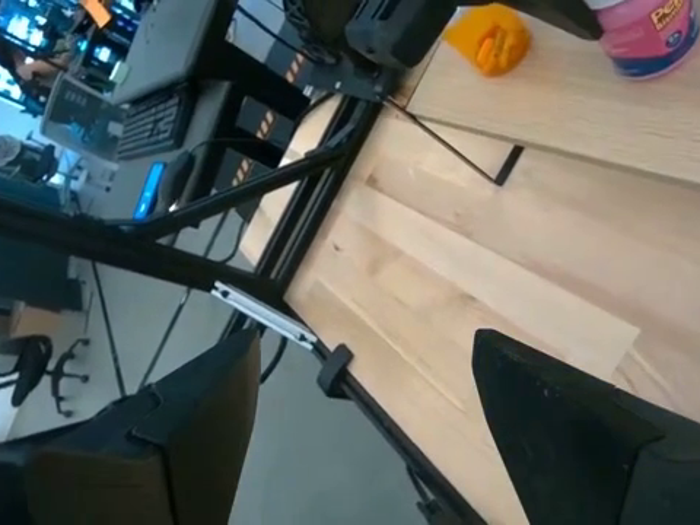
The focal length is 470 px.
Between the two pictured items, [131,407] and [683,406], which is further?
[683,406]

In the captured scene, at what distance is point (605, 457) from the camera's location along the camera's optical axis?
0.219 feet

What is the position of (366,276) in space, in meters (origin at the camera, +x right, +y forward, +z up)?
(0.019, 0.572, -0.017)

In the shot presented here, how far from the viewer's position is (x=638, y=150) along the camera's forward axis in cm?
24.3

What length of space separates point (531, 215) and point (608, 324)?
0.12 m

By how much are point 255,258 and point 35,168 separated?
4795 millimetres

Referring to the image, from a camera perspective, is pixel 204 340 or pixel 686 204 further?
pixel 204 340

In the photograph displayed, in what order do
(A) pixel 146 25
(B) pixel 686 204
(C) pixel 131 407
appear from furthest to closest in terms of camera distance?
(A) pixel 146 25 > (B) pixel 686 204 > (C) pixel 131 407

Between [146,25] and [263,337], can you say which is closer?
[263,337]

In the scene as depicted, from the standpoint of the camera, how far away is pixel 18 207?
461mm

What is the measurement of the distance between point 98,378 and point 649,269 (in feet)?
13.30

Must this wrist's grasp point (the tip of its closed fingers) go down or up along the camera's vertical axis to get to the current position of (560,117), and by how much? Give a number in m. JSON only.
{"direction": "up", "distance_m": 0.103}

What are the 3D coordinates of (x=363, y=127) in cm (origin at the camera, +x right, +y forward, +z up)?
(1.8, 64.1, 18.1)

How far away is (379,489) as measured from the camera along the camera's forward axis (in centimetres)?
145.3

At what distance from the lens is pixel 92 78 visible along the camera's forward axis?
360.9 cm

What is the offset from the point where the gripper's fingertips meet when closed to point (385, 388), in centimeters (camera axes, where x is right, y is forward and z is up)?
(3.2, 39.4, -11.4)

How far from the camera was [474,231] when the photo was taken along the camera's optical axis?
0.48m

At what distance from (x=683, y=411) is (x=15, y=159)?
541.2 centimetres

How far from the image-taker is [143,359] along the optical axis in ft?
10.07

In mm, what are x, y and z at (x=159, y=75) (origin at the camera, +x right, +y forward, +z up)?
(-409, 996, 403)

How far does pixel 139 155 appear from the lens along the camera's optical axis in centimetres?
117.6

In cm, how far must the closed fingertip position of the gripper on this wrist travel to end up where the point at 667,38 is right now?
22.4

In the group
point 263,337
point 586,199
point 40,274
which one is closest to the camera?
point 586,199

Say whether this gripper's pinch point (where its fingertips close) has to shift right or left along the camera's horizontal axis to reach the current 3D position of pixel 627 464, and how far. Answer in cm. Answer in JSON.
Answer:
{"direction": "right", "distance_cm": 3.1}

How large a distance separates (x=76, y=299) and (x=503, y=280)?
491.5 cm

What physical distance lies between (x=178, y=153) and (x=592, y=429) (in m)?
1.04

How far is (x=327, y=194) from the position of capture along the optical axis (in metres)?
0.66
